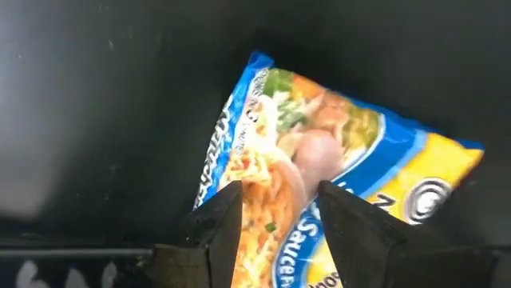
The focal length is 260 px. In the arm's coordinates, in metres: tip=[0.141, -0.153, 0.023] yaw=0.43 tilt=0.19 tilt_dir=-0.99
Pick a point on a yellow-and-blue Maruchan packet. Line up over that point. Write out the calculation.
Yellow-and-blue Maruchan packet: pixel (335, 152)
Going straight down, the gripper lands at: (281, 191)
Offset right in the picture ~ 0.023 m
Offset up in the picture ~ 0.016 m
Picture right, in the arm's axes = (cos(yaw), sin(yaw)) = (cos(0.43), sin(0.43)) = (0.909, 0.417)
Picture up, in the arm's axes = (-sin(yaw), cos(yaw)) = (-0.417, 0.909)
Move = offset right * picture right + offset up * picture up = 0.023 * (0.909, 0.417) + 0.016 * (-0.417, 0.909) = (0.014, 0.024) m
Target = tip + move = (0.141, -0.153) + (0.014, 0.024) = (0.155, -0.129) m
Distance to move = sqrt(0.014**2 + 0.024**2) = 0.028 m
Already lined up (within 0.02 m)? 0.028 >= 0.02, so no
